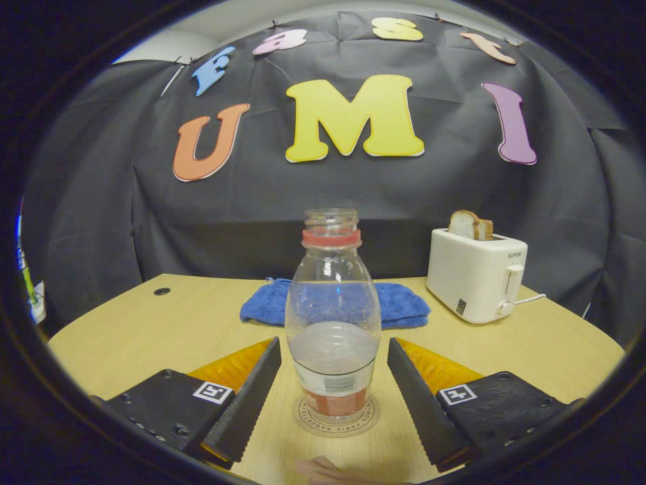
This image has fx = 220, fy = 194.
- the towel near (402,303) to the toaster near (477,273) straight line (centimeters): 15
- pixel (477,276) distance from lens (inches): 11
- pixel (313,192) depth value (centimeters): 53
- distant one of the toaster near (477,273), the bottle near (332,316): toaster
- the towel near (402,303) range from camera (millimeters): 369
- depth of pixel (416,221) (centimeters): 49
